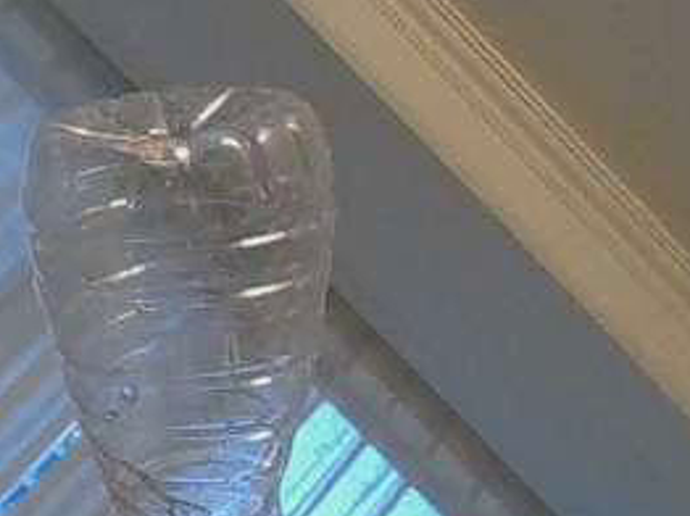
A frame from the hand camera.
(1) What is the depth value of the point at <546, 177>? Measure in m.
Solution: about 2.18 metres
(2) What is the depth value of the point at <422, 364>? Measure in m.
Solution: about 2.67 metres
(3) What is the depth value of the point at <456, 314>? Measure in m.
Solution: about 2.43 metres
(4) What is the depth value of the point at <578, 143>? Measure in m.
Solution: about 2.18 metres
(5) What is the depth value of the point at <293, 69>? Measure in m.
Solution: about 2.18 metres
